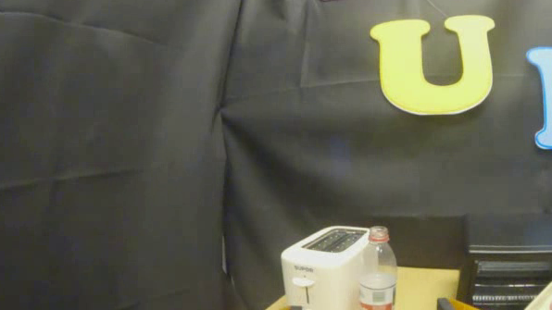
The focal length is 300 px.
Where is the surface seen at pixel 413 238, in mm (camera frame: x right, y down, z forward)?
(358, 255, 697)

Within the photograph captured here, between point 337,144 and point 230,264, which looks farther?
point 230,264

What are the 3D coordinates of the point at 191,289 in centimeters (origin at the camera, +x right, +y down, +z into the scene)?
(-27.6, 42.9, 77.0)

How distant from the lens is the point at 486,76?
59.3 cm

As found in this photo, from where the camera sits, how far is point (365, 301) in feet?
1.390

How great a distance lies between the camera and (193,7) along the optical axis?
2.914ft

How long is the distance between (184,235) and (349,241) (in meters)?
0.482

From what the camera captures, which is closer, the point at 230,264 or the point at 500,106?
the point at 500,106

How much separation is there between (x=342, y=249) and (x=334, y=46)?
26.67 inches

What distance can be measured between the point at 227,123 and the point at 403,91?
21.72 inches

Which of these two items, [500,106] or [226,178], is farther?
[226,178]

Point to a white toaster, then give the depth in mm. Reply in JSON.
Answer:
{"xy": [321, 276], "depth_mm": 452}

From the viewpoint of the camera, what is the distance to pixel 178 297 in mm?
734

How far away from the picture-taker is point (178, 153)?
0.823m

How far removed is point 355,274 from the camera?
1.536 ft

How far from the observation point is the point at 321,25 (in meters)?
0.891

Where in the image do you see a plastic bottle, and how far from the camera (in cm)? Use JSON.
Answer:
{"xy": [378, 271], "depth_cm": 41.4}

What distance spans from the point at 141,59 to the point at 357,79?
24.87 inches

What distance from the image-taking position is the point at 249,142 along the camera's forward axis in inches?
36.90
